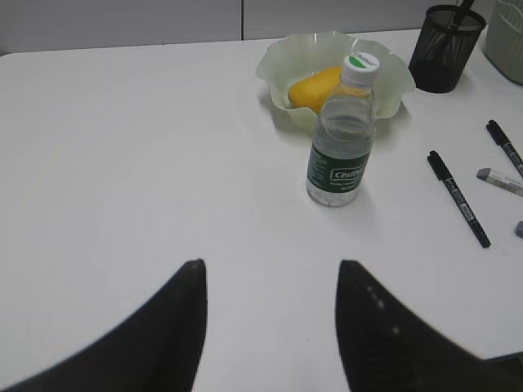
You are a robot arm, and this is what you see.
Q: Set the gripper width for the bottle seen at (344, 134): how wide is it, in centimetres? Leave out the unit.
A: 5.5
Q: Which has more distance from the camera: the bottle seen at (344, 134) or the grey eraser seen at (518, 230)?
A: grey eraser
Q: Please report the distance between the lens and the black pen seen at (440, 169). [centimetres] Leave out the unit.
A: 49.2
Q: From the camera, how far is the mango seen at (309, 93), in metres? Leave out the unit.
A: 0.530
